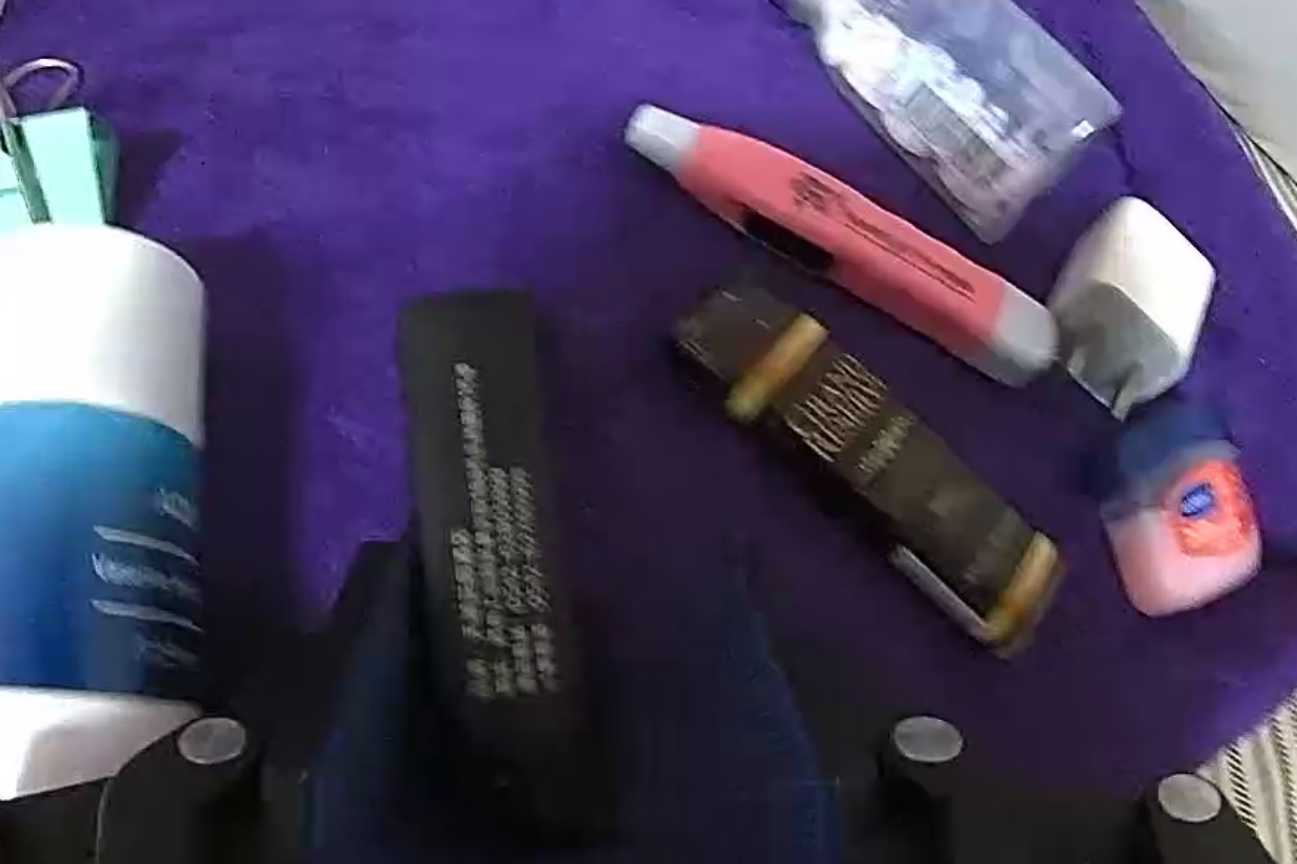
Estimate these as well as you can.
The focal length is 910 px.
(1) To push the purple towel located at x=362, y=25 off the nearer of the photo's left and right edges, which side of it do I poke, right or left?
Solution: Right.
(2) After trading the spots of the white charger located at x=1135, y=298 and the pink pen located at x=848, y=239, which way would the white charger located at x=1135, y=298 have moved in the picture, right or left?
Solution: Left.
(3) In this photo, which edge of the black bar located at x=502, y=570 faces toward the dark perfume bottle located at x=878, y=467: right or left?
Solution: Right.
(4) Suppose someone mistakenly exchanged the positions of the dark perfume bottle located at x=878, y=467 and the black bar located at x=502, y=570. Would the dark perfume bottle located at x=878, y=467 end up on the left or right of the black bar located at x=502, y=570 from this camera's view?
Solution: Left.
(5) If this image were displayed mirrored, would the pink pen located at x=848, y=239 show up on the right or left half?
Solution: Left.
(6) Reading the picture as a north-up map, is the dark perfume bottle located at x=878, y=467 further south than the pink pen located at x=848, y=239?
Solution: Yes.
